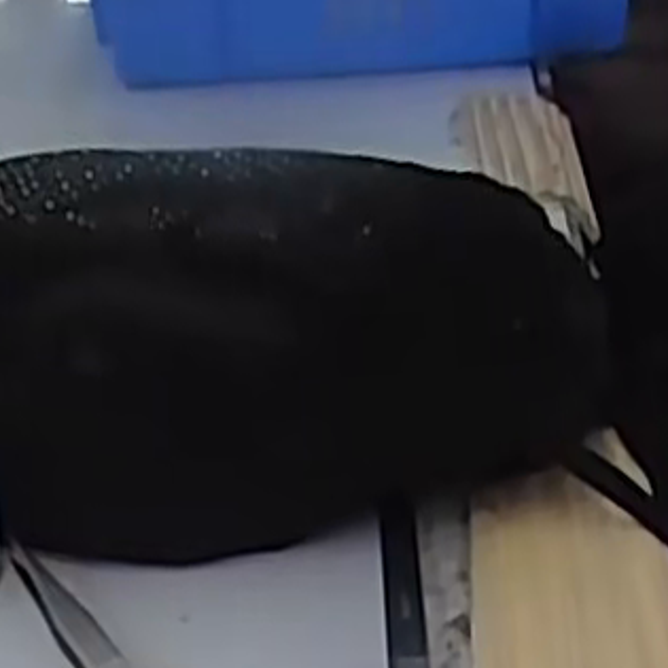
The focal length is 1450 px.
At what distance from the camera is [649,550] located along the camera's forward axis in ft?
1.391

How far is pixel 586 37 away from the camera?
1.016 metres

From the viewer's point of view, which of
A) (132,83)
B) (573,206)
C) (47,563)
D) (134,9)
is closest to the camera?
(47,563)

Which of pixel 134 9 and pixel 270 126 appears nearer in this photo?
pixel 134 9

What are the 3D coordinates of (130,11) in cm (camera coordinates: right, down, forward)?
(-12.7, -20.2, 93.5)

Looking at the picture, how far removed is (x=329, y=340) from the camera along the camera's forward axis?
41.7cm

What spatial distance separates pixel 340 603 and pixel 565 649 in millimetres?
66

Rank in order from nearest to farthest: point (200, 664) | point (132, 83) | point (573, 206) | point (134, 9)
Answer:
point (200, 664) → point (573, 206) → point (134, 9) → point (132, 83)

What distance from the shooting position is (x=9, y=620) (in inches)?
16.43

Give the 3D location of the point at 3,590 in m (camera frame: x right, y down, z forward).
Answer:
(-0.096, 0.075, 0.429)

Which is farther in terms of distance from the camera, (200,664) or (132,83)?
(132,83)

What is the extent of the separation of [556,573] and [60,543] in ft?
0.480

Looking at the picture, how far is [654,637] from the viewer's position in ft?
1.284

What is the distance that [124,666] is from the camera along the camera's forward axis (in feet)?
1.254

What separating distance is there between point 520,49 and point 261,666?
2.308 feet

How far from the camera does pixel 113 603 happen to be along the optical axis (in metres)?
0.413

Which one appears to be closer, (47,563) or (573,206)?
(47,563)

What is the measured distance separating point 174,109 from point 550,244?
0.672 metres

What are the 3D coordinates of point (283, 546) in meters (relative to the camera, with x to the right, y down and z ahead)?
(-0.015, 0.064, 0.440)

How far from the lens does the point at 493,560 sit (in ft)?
1.376

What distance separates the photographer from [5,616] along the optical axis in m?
0.420

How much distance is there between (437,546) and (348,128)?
70.5 centimetres

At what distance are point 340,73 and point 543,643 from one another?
0.691m
